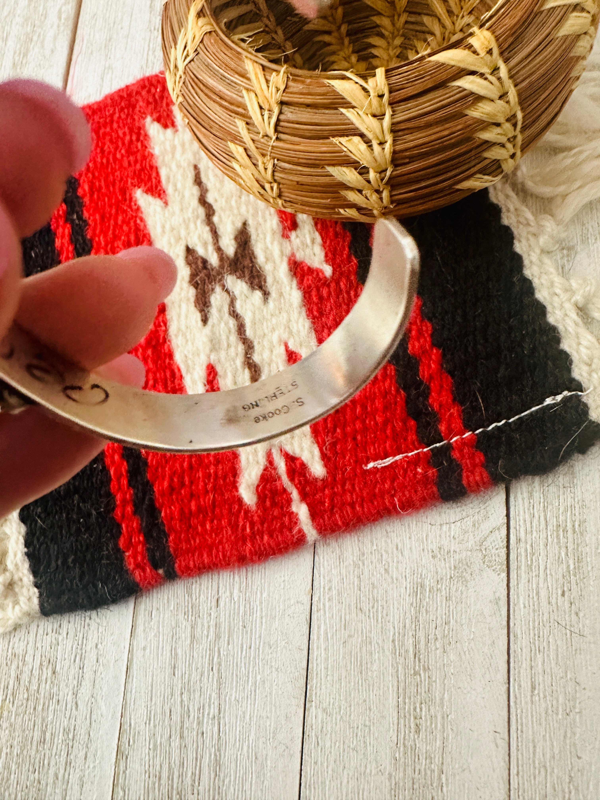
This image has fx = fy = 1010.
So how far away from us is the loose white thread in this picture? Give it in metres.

0.355 m

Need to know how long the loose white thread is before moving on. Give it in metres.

0.083 m

